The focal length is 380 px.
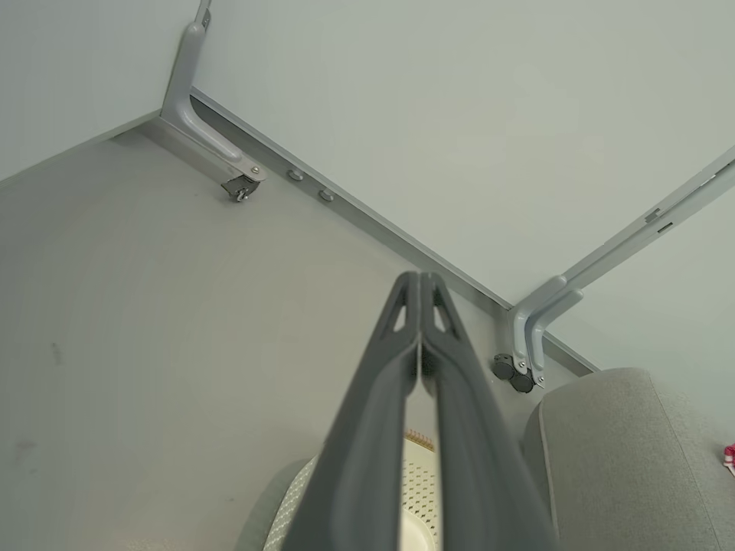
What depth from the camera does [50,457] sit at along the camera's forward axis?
16.59 inches

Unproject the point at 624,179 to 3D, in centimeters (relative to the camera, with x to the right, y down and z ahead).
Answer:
(53.3, -19.9, 71.6)

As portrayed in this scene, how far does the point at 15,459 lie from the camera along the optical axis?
405 mm

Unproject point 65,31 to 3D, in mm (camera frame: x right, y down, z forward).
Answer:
(-319, -258, 406)

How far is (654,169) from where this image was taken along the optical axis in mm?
690

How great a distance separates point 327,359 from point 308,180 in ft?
1.52

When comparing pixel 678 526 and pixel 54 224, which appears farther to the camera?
pixel 54 224

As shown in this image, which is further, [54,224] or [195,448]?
[54,224]

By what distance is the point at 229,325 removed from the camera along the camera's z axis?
2.016ft

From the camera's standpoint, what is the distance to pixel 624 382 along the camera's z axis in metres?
0.61

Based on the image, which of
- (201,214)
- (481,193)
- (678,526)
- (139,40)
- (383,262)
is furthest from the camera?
(383,262)

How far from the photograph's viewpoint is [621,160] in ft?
2.28

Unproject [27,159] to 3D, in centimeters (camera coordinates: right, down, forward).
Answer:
(-41.4, -14.2, 48.1)

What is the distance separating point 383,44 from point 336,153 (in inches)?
9.25

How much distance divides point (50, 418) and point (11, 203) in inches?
12.42

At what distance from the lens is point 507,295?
97.0 cm

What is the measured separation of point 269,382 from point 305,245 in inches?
12.31

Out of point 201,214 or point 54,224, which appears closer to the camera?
point 54,224

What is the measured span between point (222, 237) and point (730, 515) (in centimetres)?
86.8

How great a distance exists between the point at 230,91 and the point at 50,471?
2.225 ft

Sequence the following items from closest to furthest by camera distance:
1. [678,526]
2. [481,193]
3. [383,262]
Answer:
1. [678,526]
2. [481,193]
3. [383,262]

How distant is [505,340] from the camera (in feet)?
3.28

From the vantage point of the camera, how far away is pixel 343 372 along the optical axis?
0.67 metres
